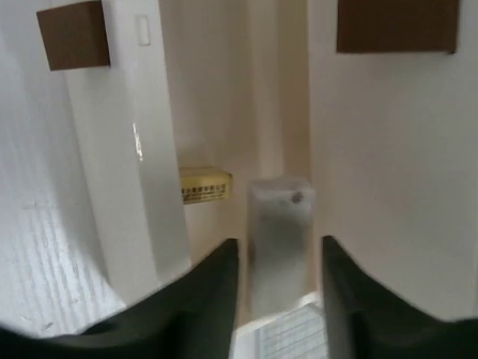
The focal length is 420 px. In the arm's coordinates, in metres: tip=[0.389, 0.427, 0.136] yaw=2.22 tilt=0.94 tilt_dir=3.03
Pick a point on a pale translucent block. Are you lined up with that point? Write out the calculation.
Pale translucent block: pixel (280, 214)
Where the gripper would land if lowered vertically: (280, 245)
Gap right in the picture ~ -0.003 m
Gap up in the picture ~ 0.012 m
Picture right, in the arm's axes = (cos(yaw), sin(yaw)) = (cos(2.22), sin(2.22)) = (-0.605, 0.797)
Picture up, in the arm's axes = (-sin(yaw), cos(yaw)) = (-0.797, -0.605)
Move = gap right * picture right + gap up * picture up = -0.003 * (-0.605, 0.797) + 0.012 * (-0.797, -0.605) = (-0.008, -0.010) m
Target = tip + move = (0.389, 0.427) + (-0.008, -0.010) = (0.381, 0.417) m
Distance to move = sqrt((-0.008)**2 + (-0.010)**2) = 0.013 m
Lined up (within 0.02 m)? 0.013 < 0.02, so yes
